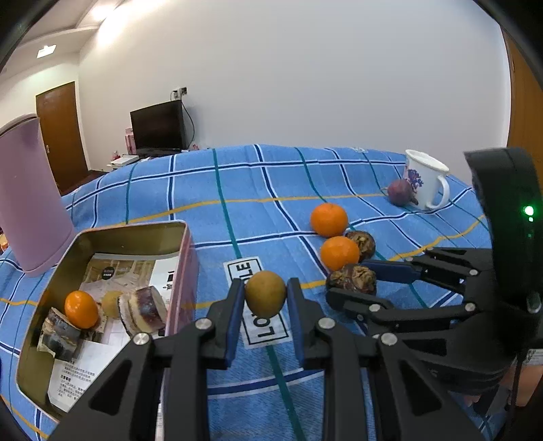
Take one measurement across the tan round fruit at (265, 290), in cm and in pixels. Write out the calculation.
Real span ~ 2.9 cm
Opposite edges: (265, 270), (265, 318)
Span in the image = 318 - 270 = 48 px
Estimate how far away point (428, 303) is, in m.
0.153
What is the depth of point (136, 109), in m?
1.637
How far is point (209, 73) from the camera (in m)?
1.189
